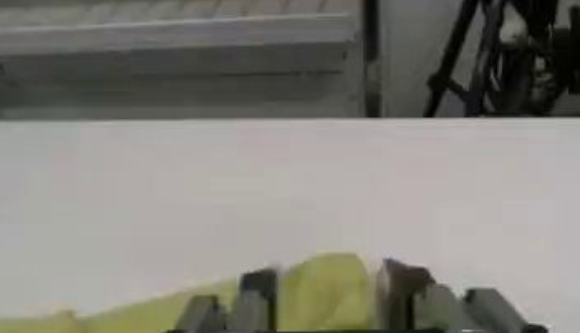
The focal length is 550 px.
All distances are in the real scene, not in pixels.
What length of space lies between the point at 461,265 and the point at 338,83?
38.43 inches

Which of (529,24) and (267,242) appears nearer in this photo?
(267,242)

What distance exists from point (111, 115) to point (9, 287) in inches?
43.10

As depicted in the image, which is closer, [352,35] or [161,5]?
[352,35]

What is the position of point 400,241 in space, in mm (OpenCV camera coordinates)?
(50, 34, 247)

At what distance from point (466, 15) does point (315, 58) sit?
1.044ft

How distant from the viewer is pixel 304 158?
1.051ft

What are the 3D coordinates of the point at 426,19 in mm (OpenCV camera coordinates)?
(300, -322, 1184)

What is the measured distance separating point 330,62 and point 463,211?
36.68 inches

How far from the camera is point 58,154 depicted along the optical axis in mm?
354

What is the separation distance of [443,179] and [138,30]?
0.66 metres

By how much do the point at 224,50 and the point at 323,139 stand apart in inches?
35.35

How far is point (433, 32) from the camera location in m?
1.19

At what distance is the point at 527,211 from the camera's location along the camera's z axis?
0.26 m

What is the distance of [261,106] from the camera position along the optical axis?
123.1 centimetres

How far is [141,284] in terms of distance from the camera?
24.1 cm

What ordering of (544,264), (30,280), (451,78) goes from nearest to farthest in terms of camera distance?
(544,264), (30,280), (451,78)

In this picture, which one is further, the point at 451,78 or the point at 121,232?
the point at 451,78

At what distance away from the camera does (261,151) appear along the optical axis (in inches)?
13.13

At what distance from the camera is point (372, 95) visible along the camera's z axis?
72.8 cm

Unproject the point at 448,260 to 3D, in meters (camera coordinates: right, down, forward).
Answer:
(0.068, 0.040, 0.232)

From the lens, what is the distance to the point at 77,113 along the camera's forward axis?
1.30 m

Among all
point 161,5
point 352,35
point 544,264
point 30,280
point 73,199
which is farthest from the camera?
point 161,5
